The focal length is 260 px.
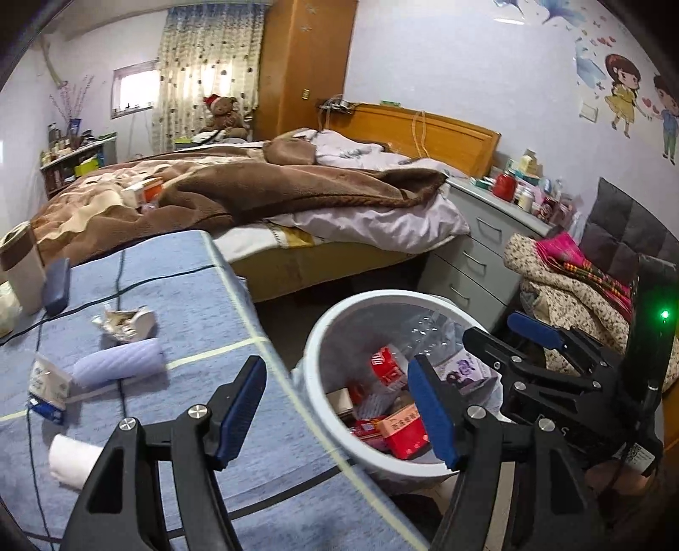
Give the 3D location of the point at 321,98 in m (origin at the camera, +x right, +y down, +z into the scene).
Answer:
(-0.120, -1.543, 1.653)

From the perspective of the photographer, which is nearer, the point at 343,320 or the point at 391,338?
the point at 343,320

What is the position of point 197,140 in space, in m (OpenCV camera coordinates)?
(-1.202, -1.324, 1.742)

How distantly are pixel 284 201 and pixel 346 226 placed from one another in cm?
18.1

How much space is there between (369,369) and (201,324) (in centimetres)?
22.5

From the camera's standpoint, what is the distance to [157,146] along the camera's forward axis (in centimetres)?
172.3

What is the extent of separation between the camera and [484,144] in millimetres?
914

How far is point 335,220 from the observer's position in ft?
2.262

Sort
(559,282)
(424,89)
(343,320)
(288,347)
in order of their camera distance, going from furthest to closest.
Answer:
(424,89) → (288,347) → (559,282) → (343,320)

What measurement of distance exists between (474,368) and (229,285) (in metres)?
0.317

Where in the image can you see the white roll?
(69,462)

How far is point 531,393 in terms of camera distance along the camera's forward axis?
0.311ft

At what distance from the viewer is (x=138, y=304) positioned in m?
0.265

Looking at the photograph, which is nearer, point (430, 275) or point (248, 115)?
point (430, 275)

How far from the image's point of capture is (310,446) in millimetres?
181

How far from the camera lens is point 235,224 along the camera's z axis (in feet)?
2.159

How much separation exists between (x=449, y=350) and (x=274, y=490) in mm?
286

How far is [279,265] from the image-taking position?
67.0cm
